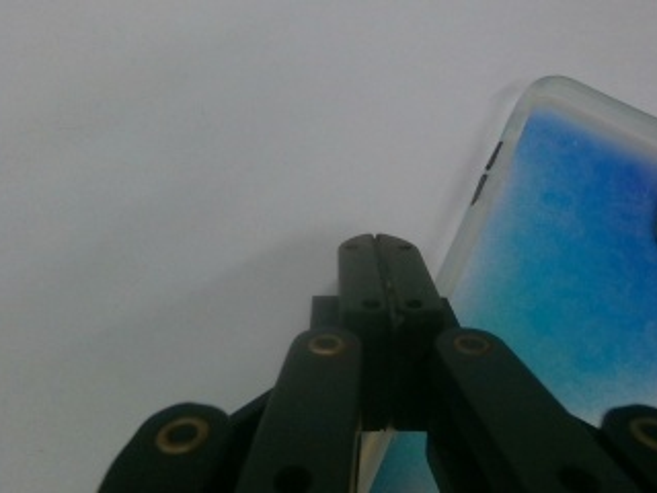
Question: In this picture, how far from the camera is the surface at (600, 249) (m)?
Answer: 0.120

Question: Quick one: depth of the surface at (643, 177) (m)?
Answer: 0.131

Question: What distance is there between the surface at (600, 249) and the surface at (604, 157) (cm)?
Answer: 3.2

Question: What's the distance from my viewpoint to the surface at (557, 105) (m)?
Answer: 0.142

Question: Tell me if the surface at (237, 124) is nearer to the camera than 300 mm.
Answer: yes

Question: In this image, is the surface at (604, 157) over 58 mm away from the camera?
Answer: yes

